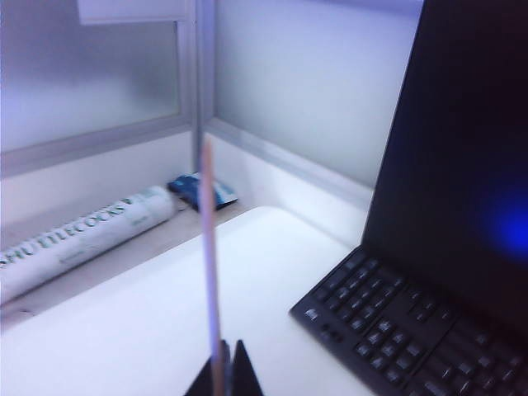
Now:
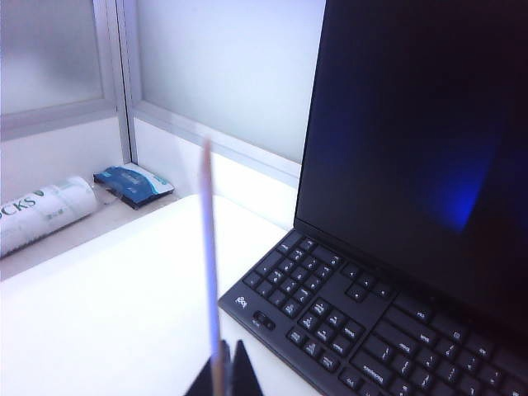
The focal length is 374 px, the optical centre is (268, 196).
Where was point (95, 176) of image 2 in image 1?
[169, 184]
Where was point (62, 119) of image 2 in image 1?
[145, 134]
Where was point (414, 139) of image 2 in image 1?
[486, 183]
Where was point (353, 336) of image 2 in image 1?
[416, 354]
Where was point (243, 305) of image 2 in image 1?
[312, 318]
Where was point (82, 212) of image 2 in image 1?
[161, 218]
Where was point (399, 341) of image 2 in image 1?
[459, 362]
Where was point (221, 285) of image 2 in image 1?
[289, 297]
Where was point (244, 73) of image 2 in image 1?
[315, 100]
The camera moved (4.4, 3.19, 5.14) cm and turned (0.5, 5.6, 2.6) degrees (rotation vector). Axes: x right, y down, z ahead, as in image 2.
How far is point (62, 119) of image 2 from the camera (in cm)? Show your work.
In image 1: (145, 134)
Lens distortion: small
Corrected for the turn = (145, 134) rotated by (-0.5, -5.6, -2.6) degrees = (100, 142)
Parallax in x = 100 − 62 = 38 px
Pixels from centre = 100 − 268 = -168 px
Depth = (focal length × move right − pixels from centre × move ahead) / parallax = (374 × 4.4 − (-168) × 5.14) / 38 = (1645.6 − (-863.52)) / 38 = 2509.12 / 38 = 66.0 cm
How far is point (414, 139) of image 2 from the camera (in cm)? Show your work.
In image 1: (486, 183)
Lens distortion: small
Corrected for the turn = (486, 183) rotated by (-0.5, -5.6, -2.6) degrees = (439, 178)
Parallax in y = 178 − 139 = 39 px
Pixels from centre = 178 − 196 = -18 px
Depth = (focal length × move down − pixels from centre × move ahead) / parallax = (374 × 3.19 − (-18) × 5.14) / 39 = (1193.06 − (-92.52)) / 39 = 1285.58 / 39 = 33.0 cm
